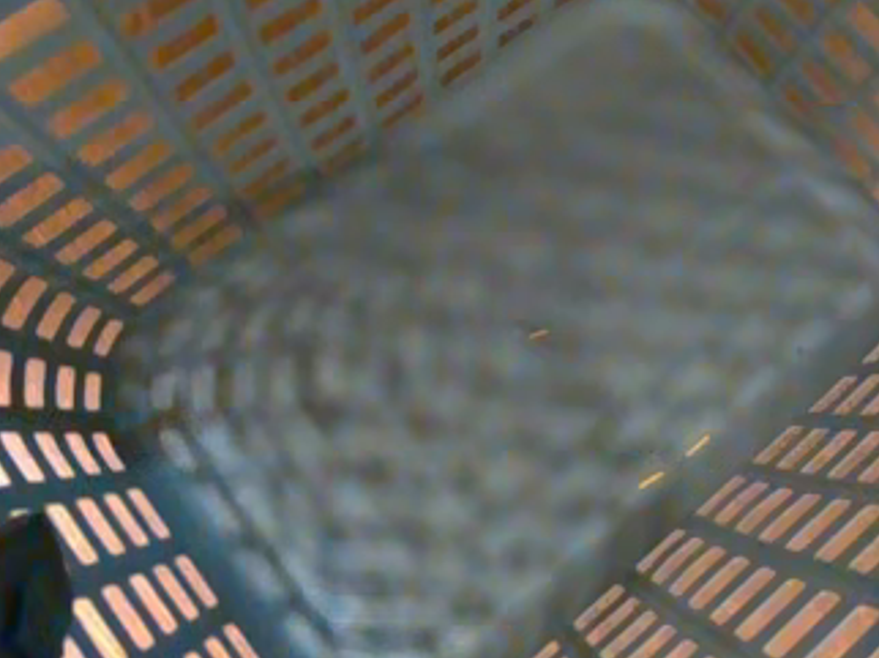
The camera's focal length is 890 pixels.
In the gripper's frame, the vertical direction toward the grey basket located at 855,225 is down.
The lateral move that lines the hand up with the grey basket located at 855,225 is 0.177 metres to the right.
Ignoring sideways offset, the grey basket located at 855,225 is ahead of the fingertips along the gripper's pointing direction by 0.343 metres.
